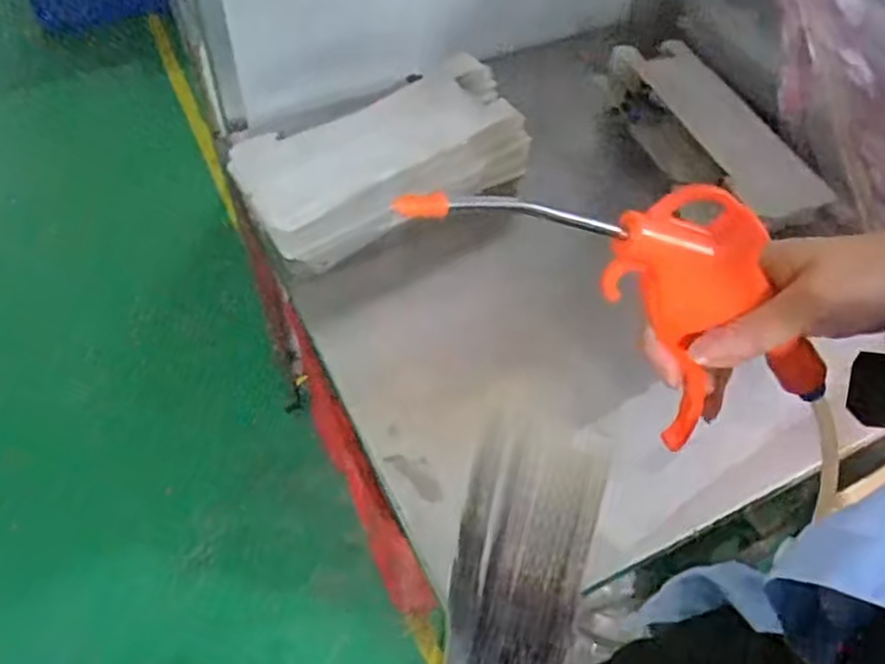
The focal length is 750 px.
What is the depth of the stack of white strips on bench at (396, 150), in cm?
85.9
